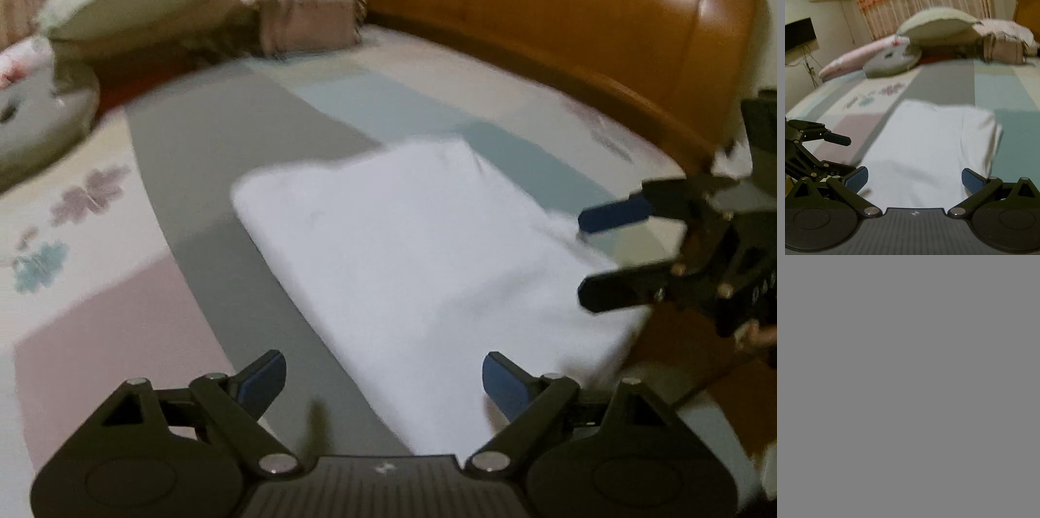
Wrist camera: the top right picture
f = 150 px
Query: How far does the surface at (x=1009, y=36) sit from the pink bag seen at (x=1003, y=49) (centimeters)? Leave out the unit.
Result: 8.1
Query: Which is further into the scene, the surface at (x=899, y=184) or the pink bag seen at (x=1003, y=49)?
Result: pink bag seen at (x=1003, y=49)
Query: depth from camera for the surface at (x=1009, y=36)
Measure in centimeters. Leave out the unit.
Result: 48.5
